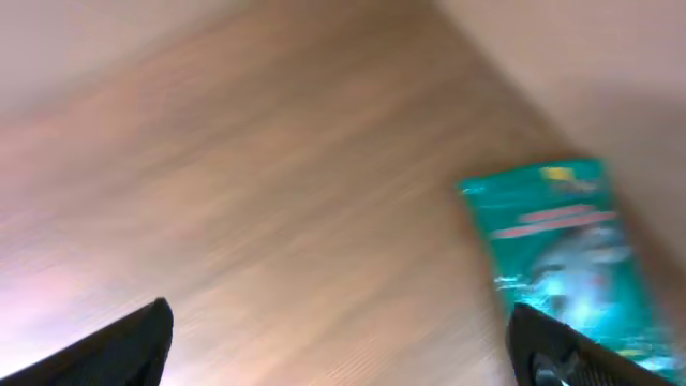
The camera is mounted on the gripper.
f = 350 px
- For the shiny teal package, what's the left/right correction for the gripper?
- right 0.199 m
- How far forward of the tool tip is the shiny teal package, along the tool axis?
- 0.179 m
